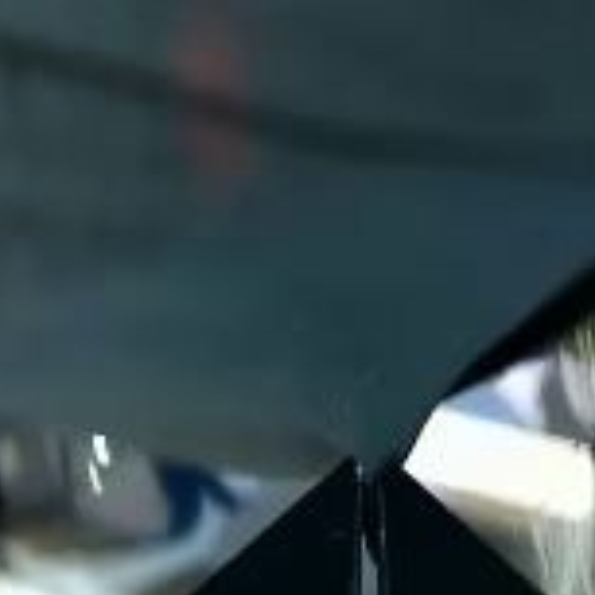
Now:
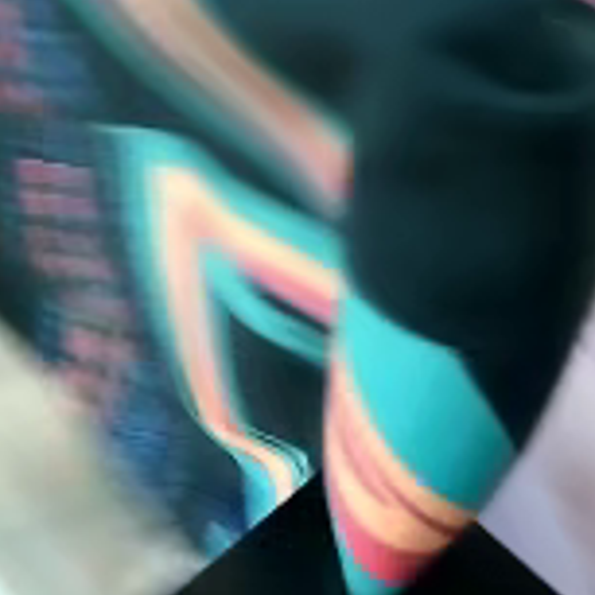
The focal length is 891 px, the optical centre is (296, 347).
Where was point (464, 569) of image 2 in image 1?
on the gripper
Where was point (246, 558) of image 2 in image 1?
on the gripper
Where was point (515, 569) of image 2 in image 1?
on the gripper
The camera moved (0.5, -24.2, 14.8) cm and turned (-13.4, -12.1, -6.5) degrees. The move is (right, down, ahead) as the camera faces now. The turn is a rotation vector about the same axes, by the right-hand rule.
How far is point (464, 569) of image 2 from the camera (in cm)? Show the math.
Match in image 1: it moves with the camera, so can't triangulate
Depth ≈ 11.6 cm
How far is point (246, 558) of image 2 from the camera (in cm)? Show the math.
Match in image 1: it moves with the camera, so can't triangulate
Depth ≈ 11.8 cm
